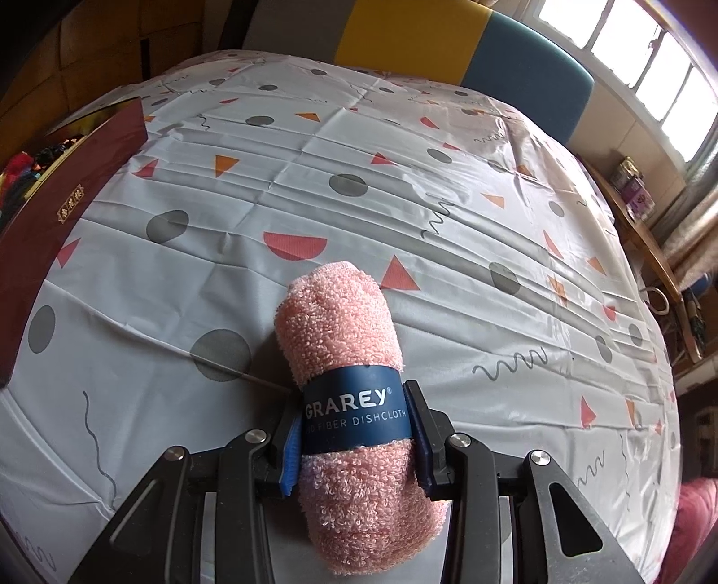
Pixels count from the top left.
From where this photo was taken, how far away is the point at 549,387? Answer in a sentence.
Looking through the camera, the point at 549,387 is about 15.2 centimeters away.
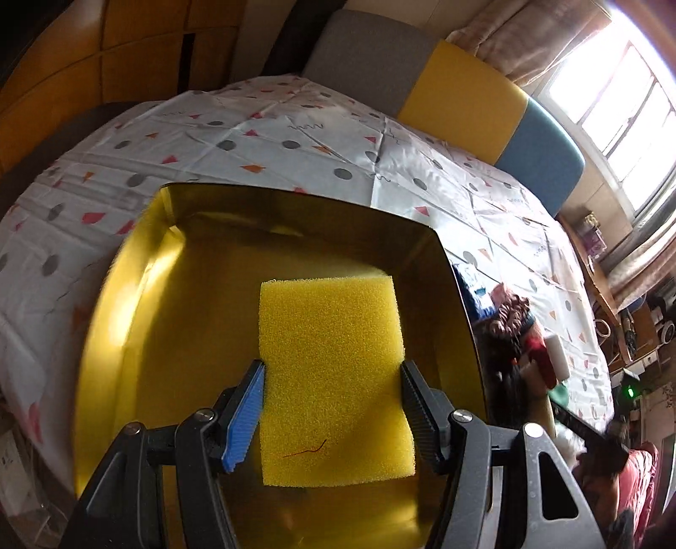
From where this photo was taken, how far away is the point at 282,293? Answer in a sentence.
Looking through the camera, the point at 282,293 is about 13.3 centimeters away.
